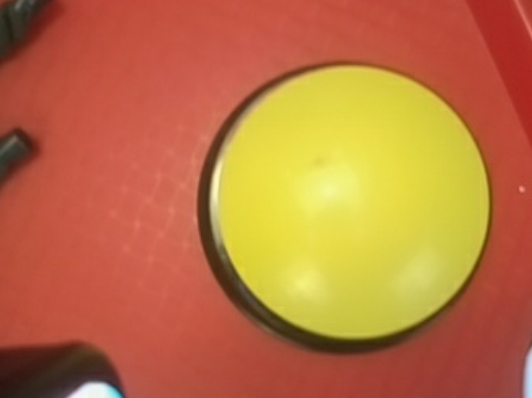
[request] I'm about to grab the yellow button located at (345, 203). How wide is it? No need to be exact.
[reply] I'd estimate 0.07 m.
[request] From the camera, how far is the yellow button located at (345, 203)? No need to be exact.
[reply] It's 0.13 m away.
